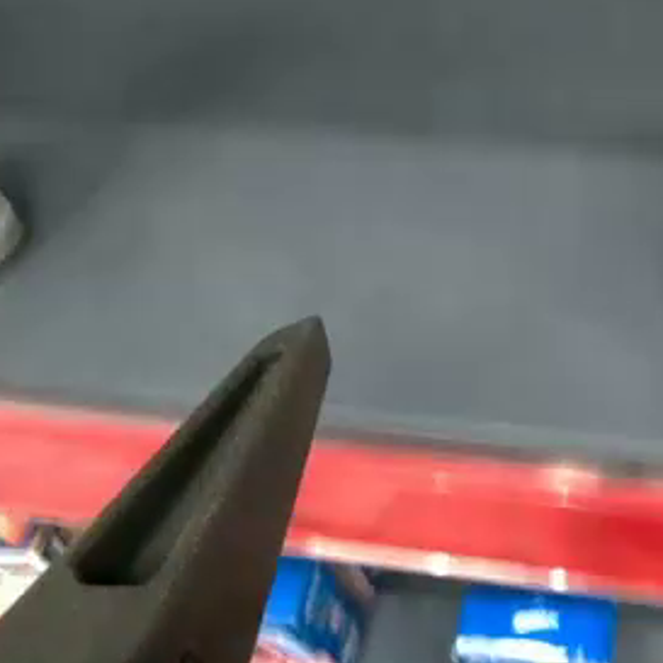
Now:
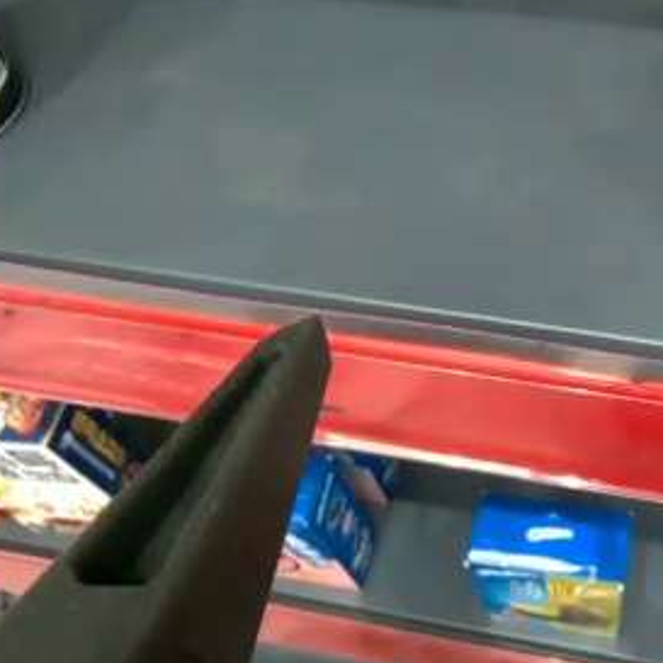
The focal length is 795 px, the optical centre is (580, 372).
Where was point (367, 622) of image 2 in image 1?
out of view
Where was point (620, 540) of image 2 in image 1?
[604, 624]
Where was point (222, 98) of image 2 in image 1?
[215, 232]
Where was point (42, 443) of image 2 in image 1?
[33, 552]
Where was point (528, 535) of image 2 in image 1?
[514, 622]
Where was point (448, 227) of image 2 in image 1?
[426, 346]
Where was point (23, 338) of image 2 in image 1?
[28, 465]
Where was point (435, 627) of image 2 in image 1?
out of view
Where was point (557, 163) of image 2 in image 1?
[525, 283]
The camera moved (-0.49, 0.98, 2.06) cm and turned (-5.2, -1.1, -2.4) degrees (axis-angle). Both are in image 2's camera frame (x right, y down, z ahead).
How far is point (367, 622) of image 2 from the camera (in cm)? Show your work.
Match in image 1: out of view, so can't triangulate
Depth ≈ 58.7 cm
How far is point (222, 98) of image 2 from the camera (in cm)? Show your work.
Match in image 1: (215, 232)
Lens distortion: small
Without the rotation = (215, 232) rotated by (5.2, 1.1, 2.4) degrees = (234, 143)
Shift in y = 143 − 98 = 45 px
Pixels from centre = 143 − 372 = -229 px
Depth = (focal length × move down − pixels from centre × move ahead) / shift = (795 × 0.98 − (-229) × 2.06) / 45 = (779.1 − (-471.74)) / 45 = 1250.84 / 45 = 27.8 cm
